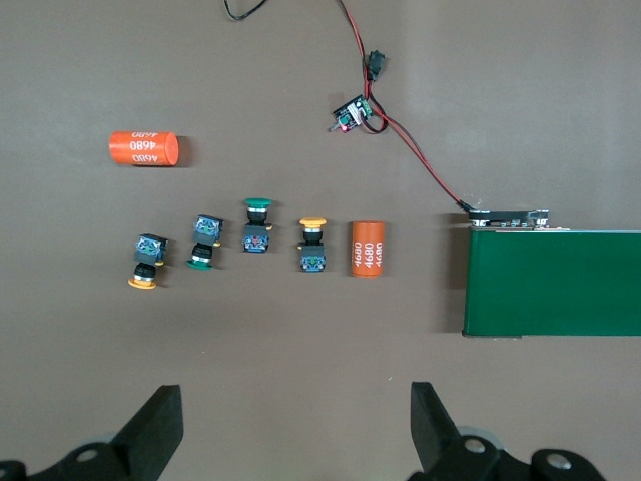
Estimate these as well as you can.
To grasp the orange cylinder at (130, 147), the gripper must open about 1.7 inches.
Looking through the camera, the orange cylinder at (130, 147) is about 20.8 inches away.
